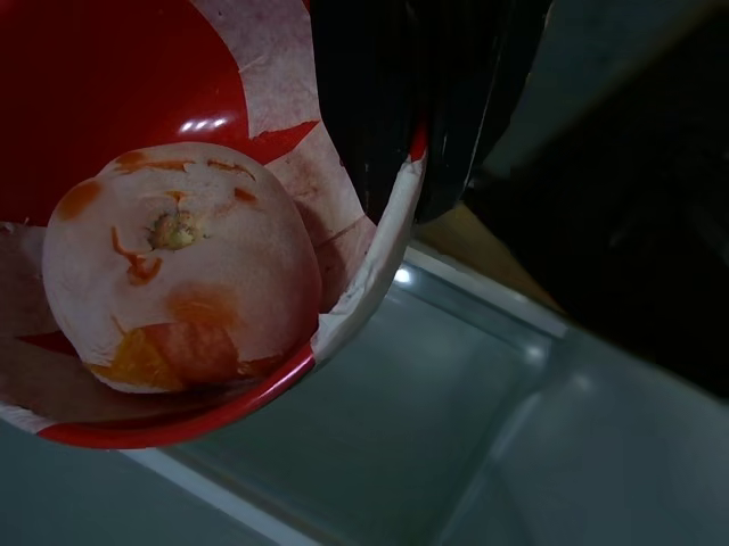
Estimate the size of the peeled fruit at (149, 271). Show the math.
Actual span ≈ 6.0 cm
Edge pixels: (46, 290), (309, 243)
Span in the image = sqrt((309 - 46)^2 + (290 - 243)^2) = 267 px
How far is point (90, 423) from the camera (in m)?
0.091
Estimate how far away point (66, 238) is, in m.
0.101
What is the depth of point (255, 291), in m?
0.092
